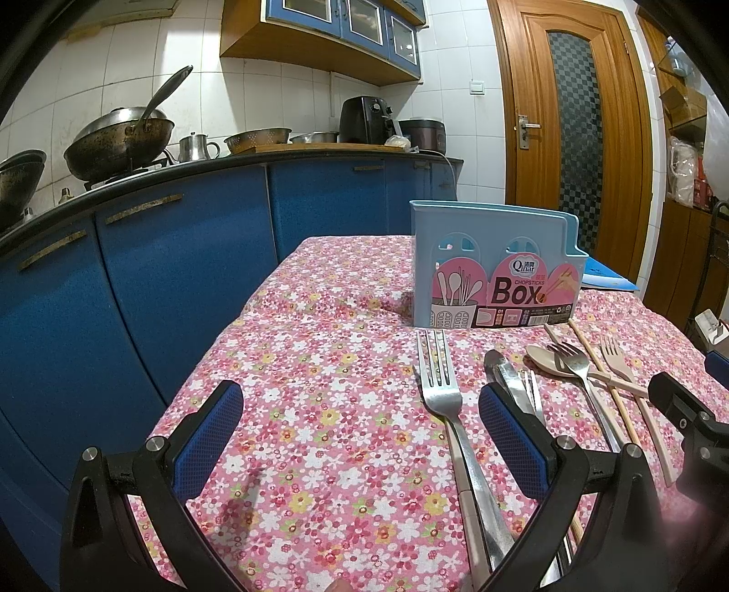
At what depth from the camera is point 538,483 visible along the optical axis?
55 millimetres

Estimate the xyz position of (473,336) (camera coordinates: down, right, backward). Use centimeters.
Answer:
(2.9, 9.8, -23.5)

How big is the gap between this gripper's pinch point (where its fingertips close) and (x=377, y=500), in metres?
0.065

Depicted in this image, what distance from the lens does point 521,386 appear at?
0.537 feet

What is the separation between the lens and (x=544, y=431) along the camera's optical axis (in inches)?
2.68

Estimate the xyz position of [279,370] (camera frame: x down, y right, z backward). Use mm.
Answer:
(52, -66, -209)

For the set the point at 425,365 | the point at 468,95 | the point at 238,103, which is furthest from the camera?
the point at 468,95

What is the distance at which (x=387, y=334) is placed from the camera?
0.249 metres

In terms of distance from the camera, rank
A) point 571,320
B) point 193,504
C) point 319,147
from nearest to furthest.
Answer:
point 193,504 < point 571,320 < point 319,147

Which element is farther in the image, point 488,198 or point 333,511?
point 488,198

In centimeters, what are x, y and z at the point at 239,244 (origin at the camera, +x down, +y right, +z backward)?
(-12.6, -26.1, -54.3)

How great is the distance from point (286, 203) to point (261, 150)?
0.489ft

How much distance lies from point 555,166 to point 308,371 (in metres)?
1.472

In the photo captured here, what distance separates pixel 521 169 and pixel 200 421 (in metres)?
1.510

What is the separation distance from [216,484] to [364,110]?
4.223ft

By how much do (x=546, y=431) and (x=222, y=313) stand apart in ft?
1.970

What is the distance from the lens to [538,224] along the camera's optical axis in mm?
202

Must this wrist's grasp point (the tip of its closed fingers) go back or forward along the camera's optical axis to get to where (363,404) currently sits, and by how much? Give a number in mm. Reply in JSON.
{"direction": "forward", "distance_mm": 45}

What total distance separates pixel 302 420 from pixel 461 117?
66.22 inches

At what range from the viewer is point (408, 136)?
4.091 ft

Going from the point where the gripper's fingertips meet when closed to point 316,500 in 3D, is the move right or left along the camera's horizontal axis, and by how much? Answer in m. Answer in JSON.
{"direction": "left", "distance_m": 0.024}

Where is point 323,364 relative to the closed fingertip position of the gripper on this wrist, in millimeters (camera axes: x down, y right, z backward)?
(13, -31, -85)

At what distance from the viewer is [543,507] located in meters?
0.042

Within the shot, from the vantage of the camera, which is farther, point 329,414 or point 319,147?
point 319,147

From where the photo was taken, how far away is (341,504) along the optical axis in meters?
0.113

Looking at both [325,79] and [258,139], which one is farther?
[325,79]

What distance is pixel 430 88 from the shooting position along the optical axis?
1265mm
